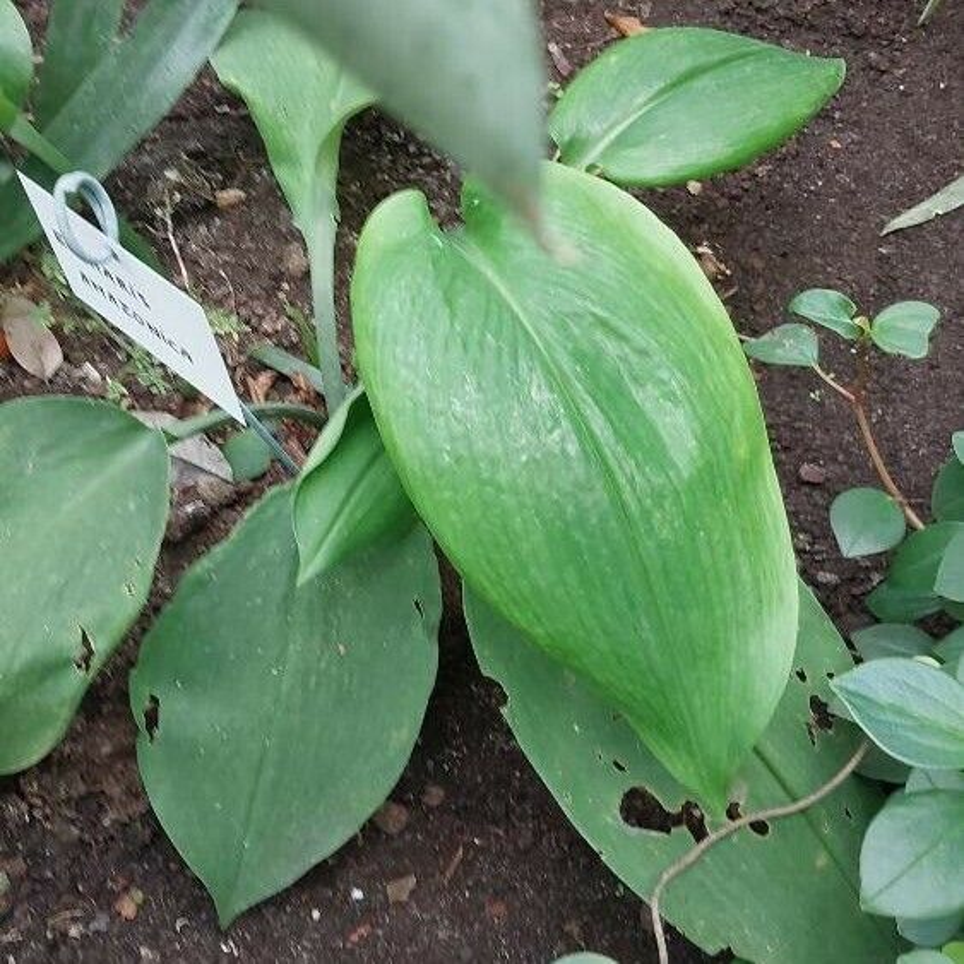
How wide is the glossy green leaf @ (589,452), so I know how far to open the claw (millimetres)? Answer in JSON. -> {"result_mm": 97}
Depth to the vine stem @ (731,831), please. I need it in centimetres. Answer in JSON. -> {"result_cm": 57.4}
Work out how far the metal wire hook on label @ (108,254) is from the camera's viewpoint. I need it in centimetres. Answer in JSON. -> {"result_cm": 55.8}
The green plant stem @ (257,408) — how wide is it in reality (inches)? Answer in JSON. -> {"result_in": 0.3}
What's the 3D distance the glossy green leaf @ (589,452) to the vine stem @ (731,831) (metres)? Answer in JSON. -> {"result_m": 0.132}
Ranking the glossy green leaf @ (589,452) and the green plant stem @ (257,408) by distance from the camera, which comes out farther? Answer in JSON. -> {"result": "green plant stem"}
